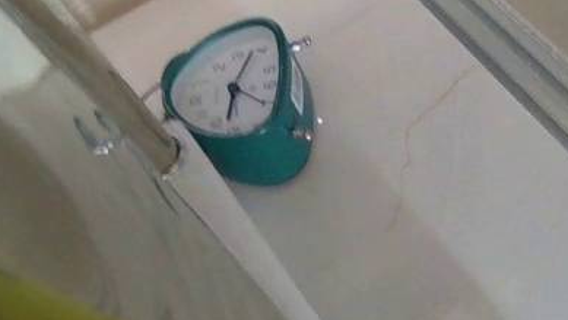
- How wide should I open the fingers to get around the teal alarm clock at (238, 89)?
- Around 7.5 cm, I'd say.
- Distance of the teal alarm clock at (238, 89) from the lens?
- About 32.0 cm from the camera.
